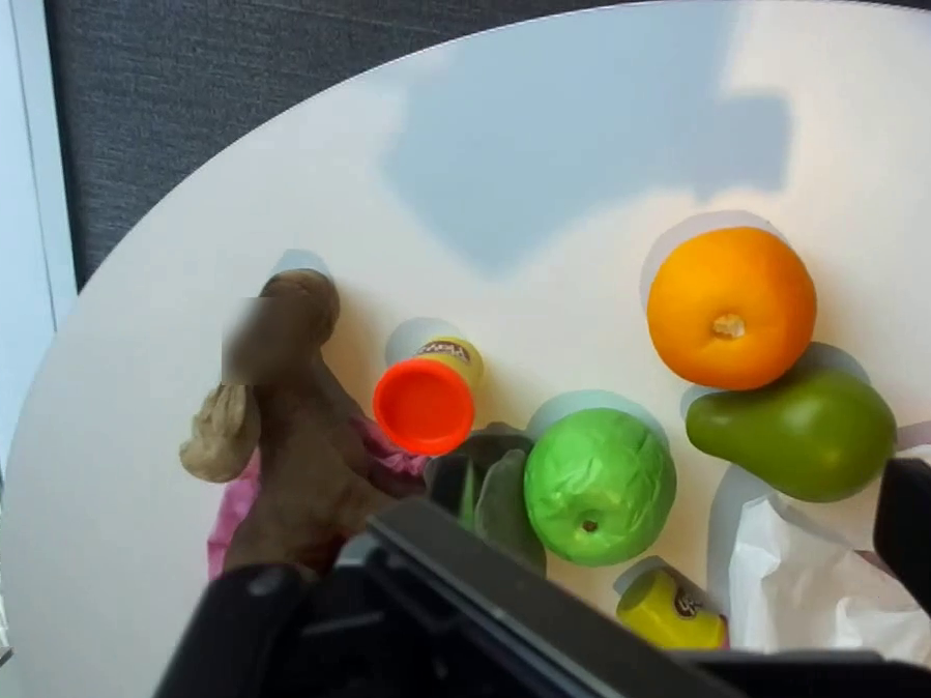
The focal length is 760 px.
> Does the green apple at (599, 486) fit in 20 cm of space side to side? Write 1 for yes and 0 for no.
1
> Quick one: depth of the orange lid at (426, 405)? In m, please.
0.384 m
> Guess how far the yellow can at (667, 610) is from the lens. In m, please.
0.431 m
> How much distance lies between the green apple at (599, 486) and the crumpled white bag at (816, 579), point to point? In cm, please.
12.7 cm
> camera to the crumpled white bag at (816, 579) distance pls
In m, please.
0.390 m
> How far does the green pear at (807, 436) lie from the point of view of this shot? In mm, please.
350 mm
